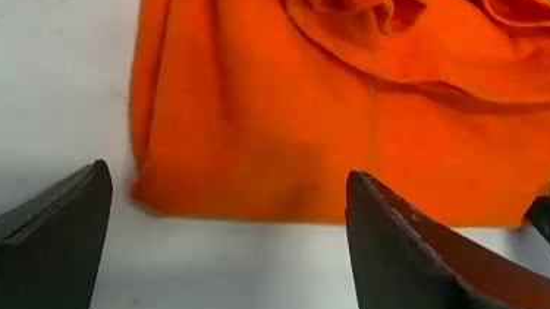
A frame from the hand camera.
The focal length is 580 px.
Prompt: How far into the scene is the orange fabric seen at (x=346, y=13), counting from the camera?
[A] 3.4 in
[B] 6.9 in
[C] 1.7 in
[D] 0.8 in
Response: B

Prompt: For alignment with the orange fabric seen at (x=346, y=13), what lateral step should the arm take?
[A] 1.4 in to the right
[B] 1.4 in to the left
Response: A

